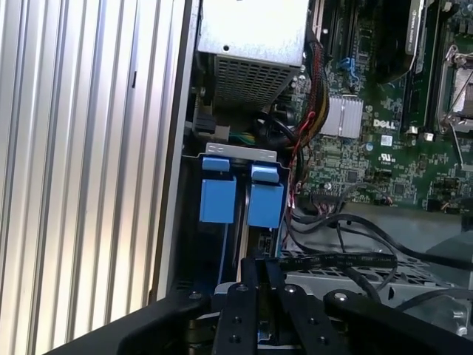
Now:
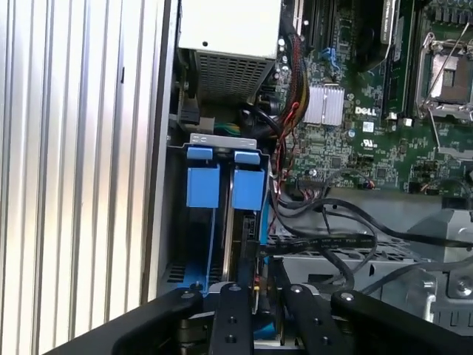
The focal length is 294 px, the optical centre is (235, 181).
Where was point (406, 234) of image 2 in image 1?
[426, 255]
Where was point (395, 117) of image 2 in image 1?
[415, 131]
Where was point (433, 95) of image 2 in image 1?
[455, 109]
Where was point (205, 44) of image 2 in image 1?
[226, 48]
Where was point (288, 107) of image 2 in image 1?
[305, 117]
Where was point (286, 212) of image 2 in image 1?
[299, 227]
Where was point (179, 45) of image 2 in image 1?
[199, 48]
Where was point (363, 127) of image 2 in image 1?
[382, 141]
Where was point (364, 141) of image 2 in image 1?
[382, 155]
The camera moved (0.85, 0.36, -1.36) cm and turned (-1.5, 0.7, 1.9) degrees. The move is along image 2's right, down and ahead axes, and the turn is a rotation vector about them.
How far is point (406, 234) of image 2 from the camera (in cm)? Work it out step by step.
In image 1: (426, 255)
Lens distortion: small
Corrected for the turn = (426, 255) rotated by (1.5, -0.7, -1.9) degrees = (422, 240)
Parallax in x = 422 - 406 = 16 px
Pixels from centre = 422 - 235 = 187 px
Depth = (focal length * move right - pixels from centre * move ahead) / parallax = (294 * 0.85 - 187 * (-1.36)) / 16 = (249.9 - (-254.32)) / 16 = 504.22 / 16 = 31.5 cm
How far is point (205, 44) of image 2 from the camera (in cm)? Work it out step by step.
In image 1: (226, 48)
Lens distortion: small
Corrected for the turn = (226, 48) rotated by (1.5, -0.7, -1.9) degrees = (218, 39)
Parallax in x = 218 - 205 = 13 px
Pixels from centre = 218 - 235 = -17 px
Depth = (focal length * move right - pixels from centre * move ahead) / parallax = (294 * 0.85 - (-17) * (-1.36)) / 13 = (249.9 - 23.12) / 13 = 226.78 / 13 = 17.4 cm
